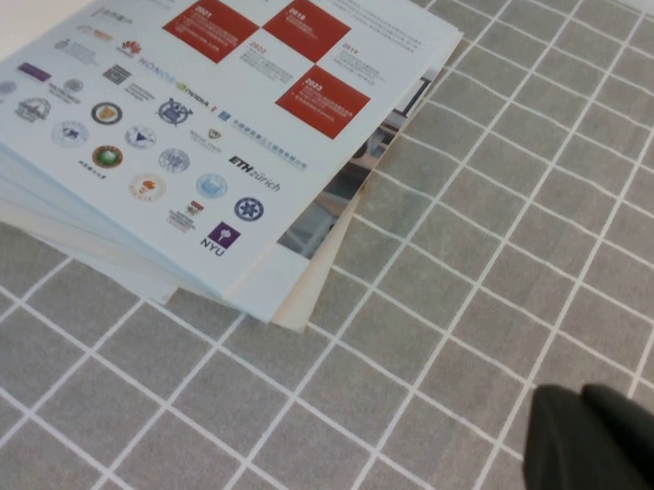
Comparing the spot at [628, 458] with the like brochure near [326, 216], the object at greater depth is the like brochure near [326, 216].
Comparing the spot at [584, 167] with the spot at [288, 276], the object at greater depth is the spot at [584, 167].
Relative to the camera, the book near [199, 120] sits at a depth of 0.393 m.
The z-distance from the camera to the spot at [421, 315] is 0.351 m.
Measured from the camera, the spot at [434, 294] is 0.360 m away.
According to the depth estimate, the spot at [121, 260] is 0.346 m from the camera.
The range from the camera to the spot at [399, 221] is 0.384 m.
